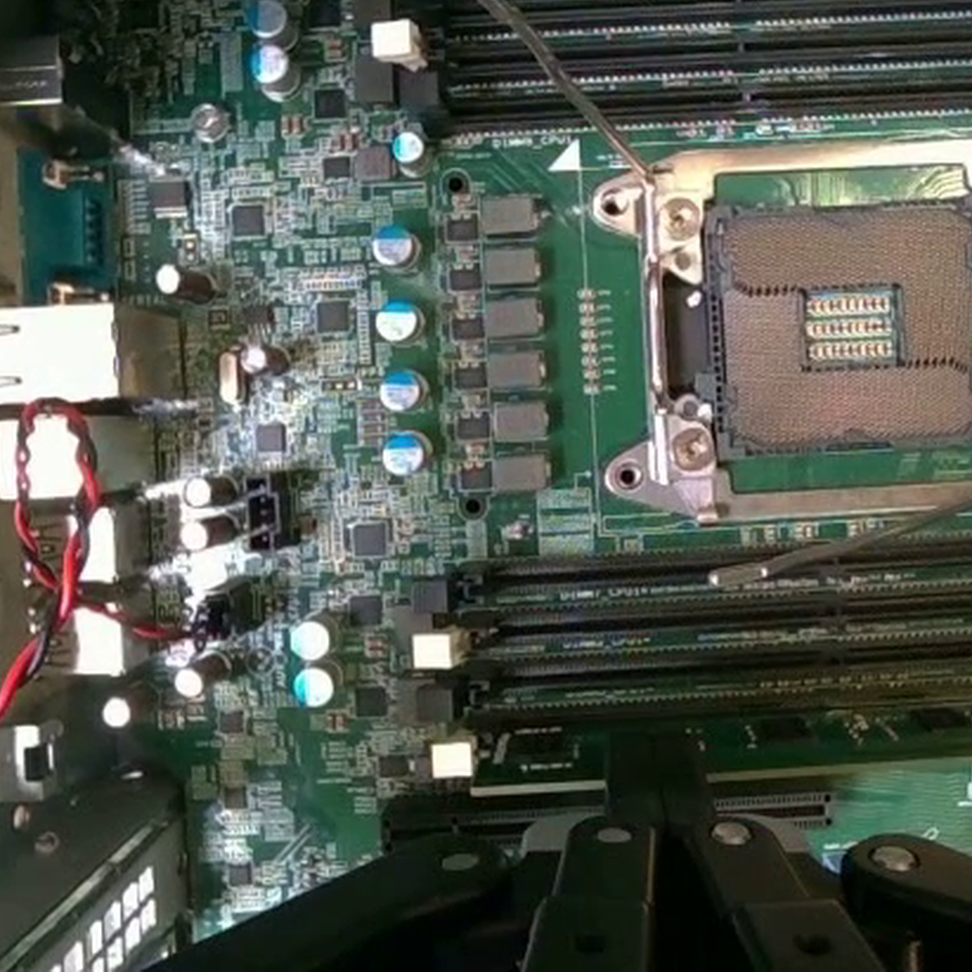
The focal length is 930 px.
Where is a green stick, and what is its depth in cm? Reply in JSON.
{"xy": [824, 724], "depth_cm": 18.1}
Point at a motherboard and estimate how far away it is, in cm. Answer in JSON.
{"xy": [540, 308], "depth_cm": 18.9}
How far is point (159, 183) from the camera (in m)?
0.191
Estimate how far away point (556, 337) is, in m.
0.192
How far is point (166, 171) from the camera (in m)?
0.192
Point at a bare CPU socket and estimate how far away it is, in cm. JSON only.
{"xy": [864, 327], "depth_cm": 19.2}
